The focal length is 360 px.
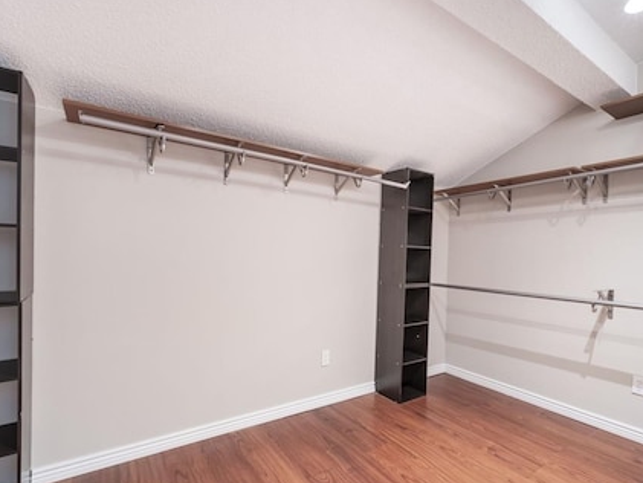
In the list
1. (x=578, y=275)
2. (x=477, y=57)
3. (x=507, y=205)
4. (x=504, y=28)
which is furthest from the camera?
(x=507, y=205)

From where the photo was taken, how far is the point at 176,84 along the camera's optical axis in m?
1.92

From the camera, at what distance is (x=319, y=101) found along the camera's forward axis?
215 cm

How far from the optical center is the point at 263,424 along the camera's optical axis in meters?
2.48

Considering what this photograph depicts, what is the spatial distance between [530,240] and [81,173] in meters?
3.11

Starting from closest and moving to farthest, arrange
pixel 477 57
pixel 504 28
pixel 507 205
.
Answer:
pixel 504 28
pixel 477 57
pixel 507 205

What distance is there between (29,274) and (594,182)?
3.44 meters

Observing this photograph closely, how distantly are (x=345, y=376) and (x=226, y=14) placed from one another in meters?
2.55

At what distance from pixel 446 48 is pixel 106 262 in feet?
7.16

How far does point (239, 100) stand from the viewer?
6.77ft

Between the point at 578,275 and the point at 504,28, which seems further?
the point at 578,275

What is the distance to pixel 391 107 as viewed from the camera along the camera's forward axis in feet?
7.50

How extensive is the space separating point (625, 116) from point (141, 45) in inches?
116

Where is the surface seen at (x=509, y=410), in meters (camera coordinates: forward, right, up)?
(2.63, 1.48, -1.31)

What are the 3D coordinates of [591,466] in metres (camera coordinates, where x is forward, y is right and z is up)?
(1.91, 1.57, -1.30)

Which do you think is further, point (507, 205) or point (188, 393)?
point (507, 205)

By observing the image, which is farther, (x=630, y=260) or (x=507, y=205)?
(x=507, y=205)

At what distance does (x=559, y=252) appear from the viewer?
260cm

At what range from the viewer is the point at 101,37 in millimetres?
1631

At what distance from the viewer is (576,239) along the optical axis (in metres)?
2.51

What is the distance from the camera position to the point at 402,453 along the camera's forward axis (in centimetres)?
210

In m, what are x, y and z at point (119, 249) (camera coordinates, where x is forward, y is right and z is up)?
(2.06, -1.09, -0.05)

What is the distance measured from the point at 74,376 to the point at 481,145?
10.4 feet
